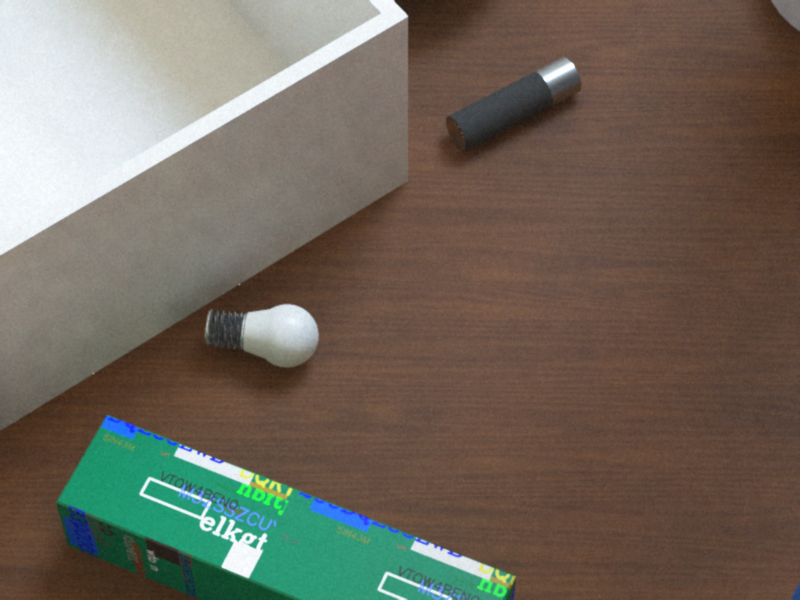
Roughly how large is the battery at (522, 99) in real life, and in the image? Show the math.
Real size ≈ 6.7 cm
Edge pixels: (451, 136), (576, 71)
Apparent size = √((576 - 451)² + (136 - 71)²) = 141 px
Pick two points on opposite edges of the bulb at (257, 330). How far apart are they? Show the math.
Real size ≈ 5.0 cm
Edge pixels: (206, 322), (317, 341)
Apparent size = √((317 - 206)² + (341 - 322)²) = 113 px
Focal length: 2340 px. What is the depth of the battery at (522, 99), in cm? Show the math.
Depth = focal length · real size / apparent size = 2340 · 6.7 / 141 = 111.2 cm
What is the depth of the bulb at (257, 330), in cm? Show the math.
Depth = focal length · real size / apparent size = 2340 · 5.0 / 113 = 103.5 cm
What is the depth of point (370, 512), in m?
0.99
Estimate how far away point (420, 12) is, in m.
1.14
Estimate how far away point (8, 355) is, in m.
0.97
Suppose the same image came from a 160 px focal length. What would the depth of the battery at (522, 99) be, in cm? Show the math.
Depth = focal length · real size / apparent size = 160 · 6.7 / 141 = 7.6 cm
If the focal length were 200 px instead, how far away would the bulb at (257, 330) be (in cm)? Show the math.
Depth = focal length · real size / apparent size = 200 · 5.0 / 113 = 8.8 cm
